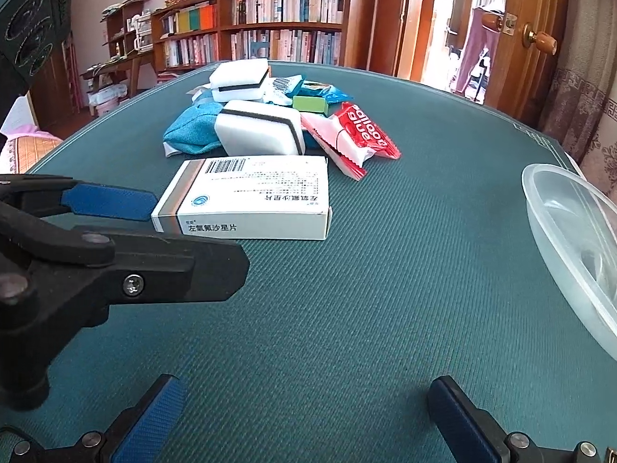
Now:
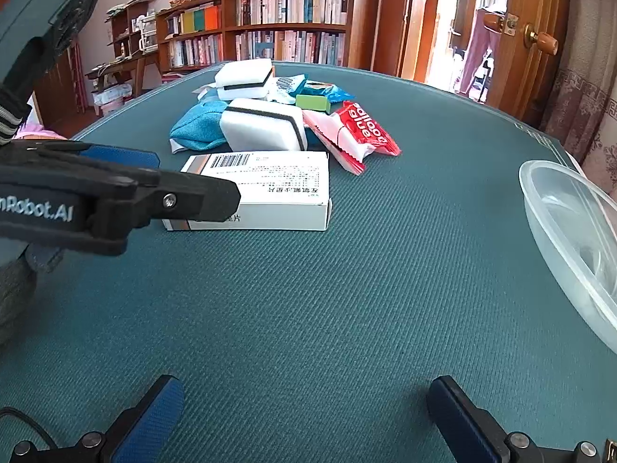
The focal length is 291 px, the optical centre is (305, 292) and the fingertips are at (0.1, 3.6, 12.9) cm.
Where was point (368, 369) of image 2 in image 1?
[370, 386]
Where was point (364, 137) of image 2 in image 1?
[363, 141]
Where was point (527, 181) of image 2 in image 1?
[529, 185]
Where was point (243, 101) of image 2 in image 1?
[238, 104]
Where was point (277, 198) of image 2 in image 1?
[275, 207]
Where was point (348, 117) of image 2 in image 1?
[347, 119]
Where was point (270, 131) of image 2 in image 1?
[267, 135]
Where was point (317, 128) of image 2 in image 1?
[315, 131]
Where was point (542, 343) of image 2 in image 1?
[542, 347]
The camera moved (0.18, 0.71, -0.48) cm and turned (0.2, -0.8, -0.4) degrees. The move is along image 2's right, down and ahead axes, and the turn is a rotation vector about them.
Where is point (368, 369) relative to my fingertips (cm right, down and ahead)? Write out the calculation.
Same point in image 1: (370, 386)
Lens distortion: too large to triangulate
Depth by eye ≈ 11.9 cm
Right of the camera ≈ 2.7 cm
Down from the camera ≈ 3.3 cm
Offset = (right, down, depth) - fingertips = (2.7, 3.3, 11.9) - (0.1, 3.6, 12.9) = (2.6, -0.3, -1.0) cm
Between the fingers? maybe
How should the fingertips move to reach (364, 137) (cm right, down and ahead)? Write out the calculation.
Same point in image 1: (363, 141)
Lens distortion: too large to triangulate
Depth by eye ≈ 19.8 cm
Right of the camera ≈ 4.6 cm
Down from the camera ≈ -11.9 cm
Offset = (right, down, depth) - fingertips = (4.6, -11.9, 19.8) - (0.1, 3.6, 12.9) = (4.5, -15.5, 6.9) cm
Between the fingers? no
